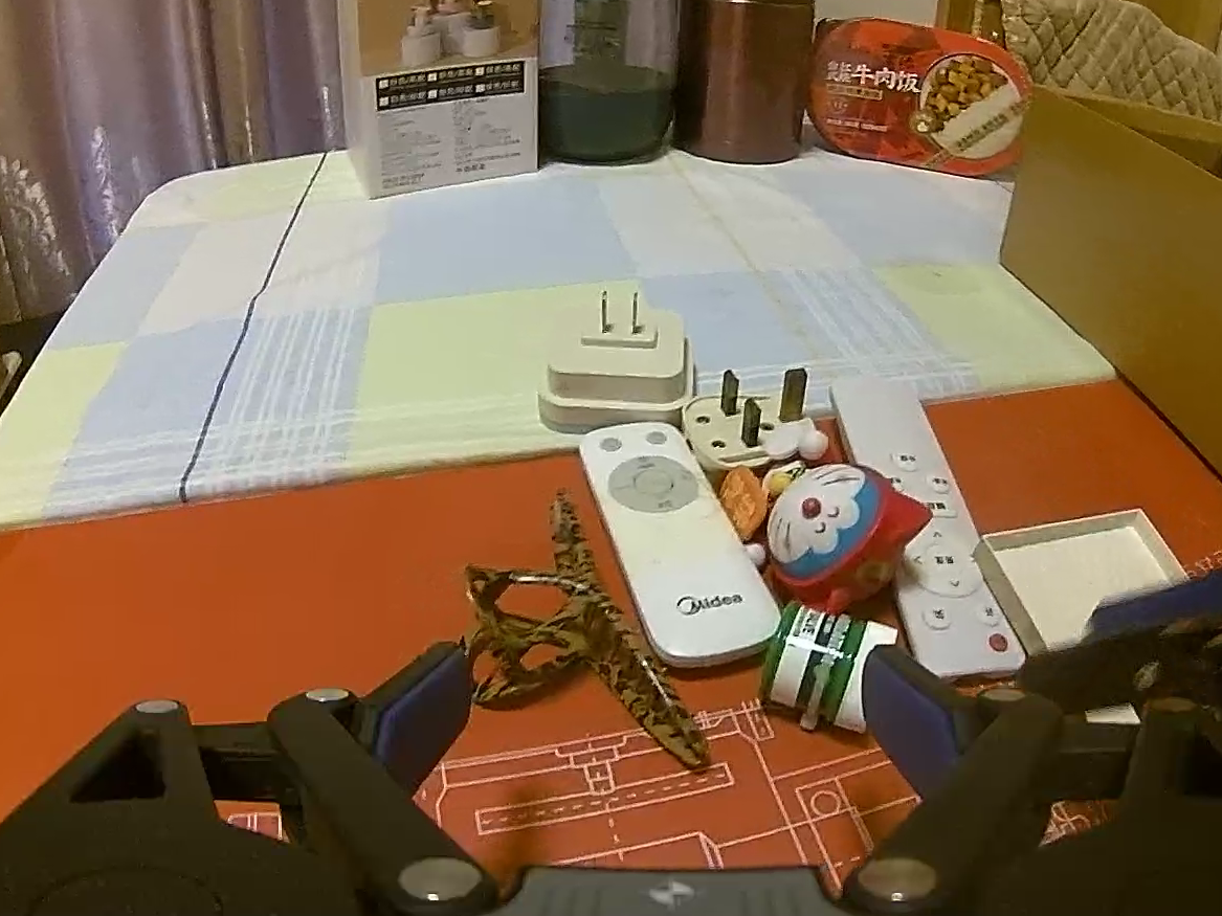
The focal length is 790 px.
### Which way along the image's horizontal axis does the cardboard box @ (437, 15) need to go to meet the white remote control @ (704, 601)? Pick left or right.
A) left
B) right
B

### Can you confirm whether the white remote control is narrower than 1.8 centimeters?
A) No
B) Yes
A

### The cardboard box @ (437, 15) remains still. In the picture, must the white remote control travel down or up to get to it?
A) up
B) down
A

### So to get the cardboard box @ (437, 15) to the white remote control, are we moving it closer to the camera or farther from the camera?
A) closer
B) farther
A

